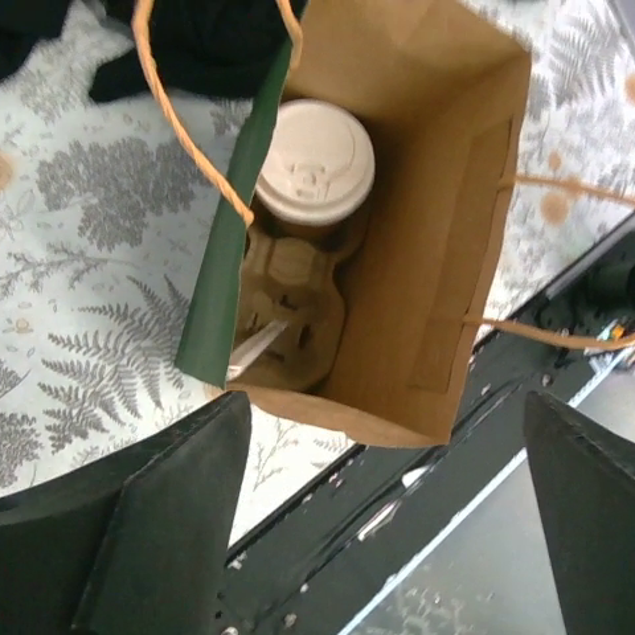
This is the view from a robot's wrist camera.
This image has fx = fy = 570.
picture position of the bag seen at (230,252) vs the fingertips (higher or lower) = Higher.
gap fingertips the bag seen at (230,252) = 4.9 in.
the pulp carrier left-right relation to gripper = Left.
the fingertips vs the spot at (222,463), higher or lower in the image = Higher.
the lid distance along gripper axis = 10.0 in.
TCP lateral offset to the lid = Left by 2.2 in.
